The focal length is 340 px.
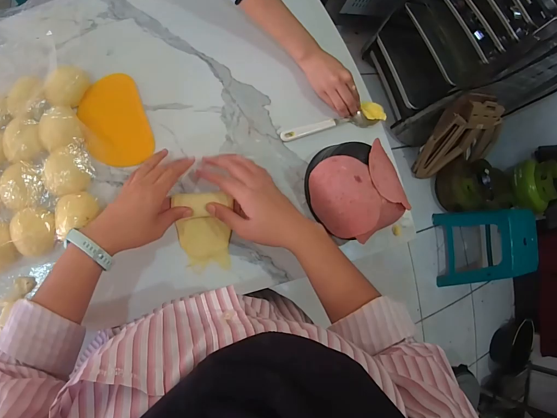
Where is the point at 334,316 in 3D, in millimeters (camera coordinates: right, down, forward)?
(74, 129, 401)

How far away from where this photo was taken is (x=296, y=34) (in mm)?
484

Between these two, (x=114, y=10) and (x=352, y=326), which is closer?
(x=352, y=326)

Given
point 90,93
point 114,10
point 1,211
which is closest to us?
point 1,211

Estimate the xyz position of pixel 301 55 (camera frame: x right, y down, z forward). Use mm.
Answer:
(47, -240, 496)

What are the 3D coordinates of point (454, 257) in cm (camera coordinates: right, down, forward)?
(92.0, 21.8, 155.6)

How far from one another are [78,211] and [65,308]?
0.133m

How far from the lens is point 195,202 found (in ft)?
1.401

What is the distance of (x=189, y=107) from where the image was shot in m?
0.466

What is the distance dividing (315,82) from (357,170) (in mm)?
162

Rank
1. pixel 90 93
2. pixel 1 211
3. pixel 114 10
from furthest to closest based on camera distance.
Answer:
pixel 114 10, pixel 90 93, pixel 1 211

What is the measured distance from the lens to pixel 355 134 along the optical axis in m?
0.522

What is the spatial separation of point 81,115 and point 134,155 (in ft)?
0.349

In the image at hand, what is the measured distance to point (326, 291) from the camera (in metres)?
0.395

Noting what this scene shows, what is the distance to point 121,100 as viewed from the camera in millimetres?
431

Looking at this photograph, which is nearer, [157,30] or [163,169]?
[163,169]

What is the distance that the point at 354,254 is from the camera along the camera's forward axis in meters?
1.439

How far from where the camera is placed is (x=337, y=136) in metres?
0.514

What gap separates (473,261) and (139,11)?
1859 millimetres

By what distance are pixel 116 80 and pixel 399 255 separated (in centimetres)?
138.1

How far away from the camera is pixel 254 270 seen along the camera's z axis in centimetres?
44.8

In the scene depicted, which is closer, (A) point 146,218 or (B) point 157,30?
(A) point 146,218

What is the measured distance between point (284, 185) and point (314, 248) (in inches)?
4.83
